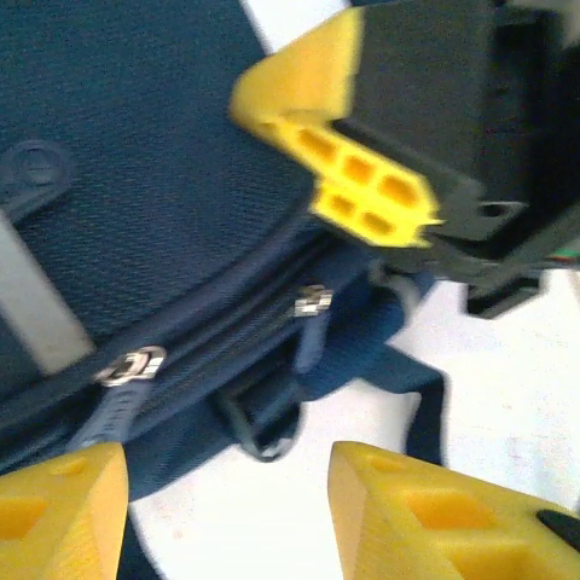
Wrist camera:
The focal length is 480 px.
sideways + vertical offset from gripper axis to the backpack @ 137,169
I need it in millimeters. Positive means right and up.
[-23, 46]
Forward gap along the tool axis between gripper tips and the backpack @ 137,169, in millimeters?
51
